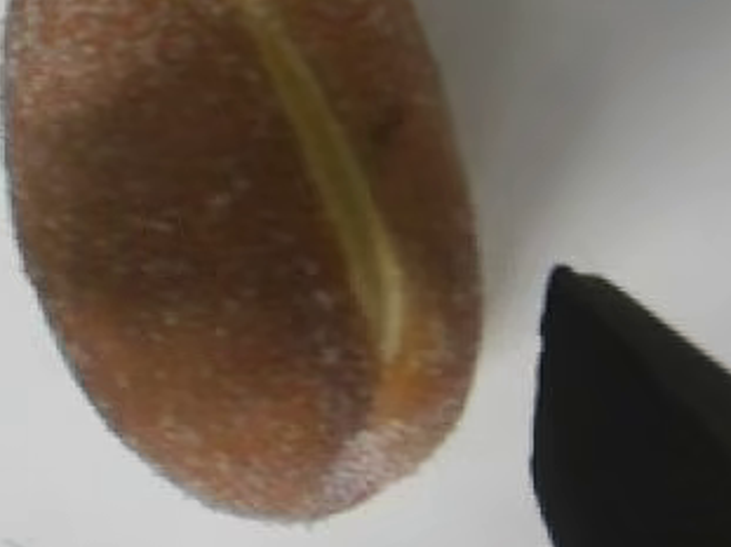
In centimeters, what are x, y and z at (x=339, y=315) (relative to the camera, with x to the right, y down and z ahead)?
(-0.3, 0.5, 14.6)

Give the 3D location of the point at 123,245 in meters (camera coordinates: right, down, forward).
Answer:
(-0.030, -0.003, 0.141)

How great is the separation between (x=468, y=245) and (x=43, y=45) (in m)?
0.06

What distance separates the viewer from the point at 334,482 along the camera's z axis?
0.527 ft

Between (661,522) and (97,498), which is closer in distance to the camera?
(661,522)

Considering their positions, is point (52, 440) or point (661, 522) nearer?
point (661, 522)

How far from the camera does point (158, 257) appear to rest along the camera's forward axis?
14.0cm

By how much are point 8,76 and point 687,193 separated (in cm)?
11.1

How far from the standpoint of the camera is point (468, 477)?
0.734ft

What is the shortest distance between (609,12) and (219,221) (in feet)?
0.27

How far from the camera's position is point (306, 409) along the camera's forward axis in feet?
0.50

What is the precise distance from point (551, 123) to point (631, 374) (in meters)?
0.10

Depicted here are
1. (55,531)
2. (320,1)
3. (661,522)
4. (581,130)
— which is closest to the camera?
(661,522)

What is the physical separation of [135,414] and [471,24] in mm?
83

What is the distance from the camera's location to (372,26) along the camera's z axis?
135mm

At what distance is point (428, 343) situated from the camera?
0.15 meters

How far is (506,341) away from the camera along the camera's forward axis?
21.1 centimetres

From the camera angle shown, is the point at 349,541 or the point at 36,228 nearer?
the point at 36,228

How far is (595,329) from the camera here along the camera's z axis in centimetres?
10.9

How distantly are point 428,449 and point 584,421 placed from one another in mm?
56

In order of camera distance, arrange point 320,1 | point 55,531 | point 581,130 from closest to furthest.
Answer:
point 320,1 → point 581,130 → point 55,531

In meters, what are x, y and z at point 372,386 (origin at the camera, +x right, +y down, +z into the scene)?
(0.001, 0.014, 0.152)

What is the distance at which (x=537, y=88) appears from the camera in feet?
0.63
